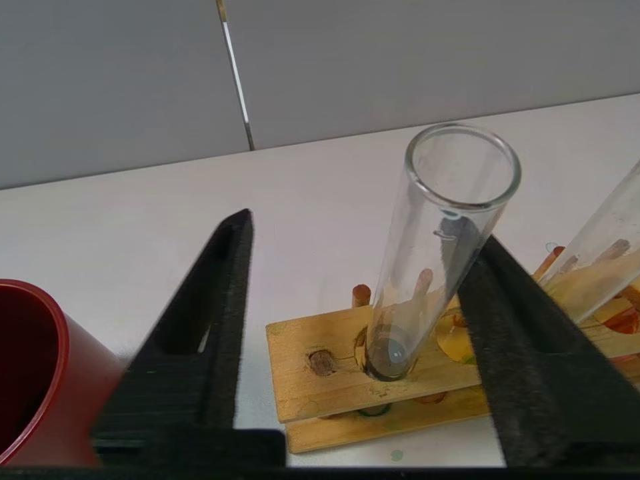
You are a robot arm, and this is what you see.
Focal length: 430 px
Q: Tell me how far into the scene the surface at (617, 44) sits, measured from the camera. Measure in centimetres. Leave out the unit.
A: 32.3
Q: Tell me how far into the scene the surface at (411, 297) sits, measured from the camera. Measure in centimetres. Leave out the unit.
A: 10.6
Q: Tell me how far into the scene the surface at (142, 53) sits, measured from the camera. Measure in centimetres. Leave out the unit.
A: 26.0
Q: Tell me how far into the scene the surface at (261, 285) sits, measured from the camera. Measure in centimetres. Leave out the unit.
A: 27.8
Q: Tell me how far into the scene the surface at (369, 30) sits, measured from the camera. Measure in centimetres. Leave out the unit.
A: 27.6
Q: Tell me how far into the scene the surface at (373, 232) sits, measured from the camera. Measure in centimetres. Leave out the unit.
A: 29.8
